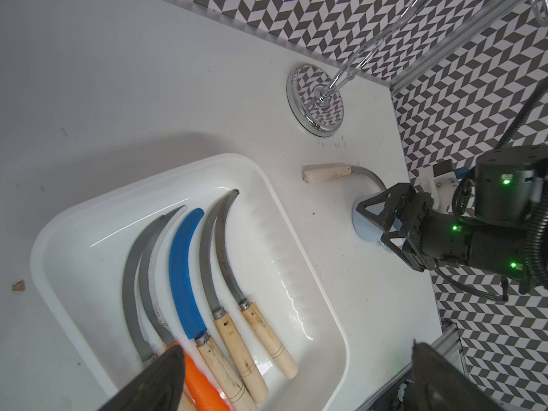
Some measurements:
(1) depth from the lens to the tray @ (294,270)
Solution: The tray @ (294,270) lies at roughly 37.2 centimeters from the camera.
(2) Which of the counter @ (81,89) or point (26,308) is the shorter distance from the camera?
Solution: For the counter @ (81,89) versus point (26,308), closer to the camera is point (26,308).
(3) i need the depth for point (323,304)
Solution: The estimated depth of point (323,304) from the camera is 35.4 centimeters.
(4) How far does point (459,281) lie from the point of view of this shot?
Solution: The depth at point (459,281) is 62.8 centimeters.
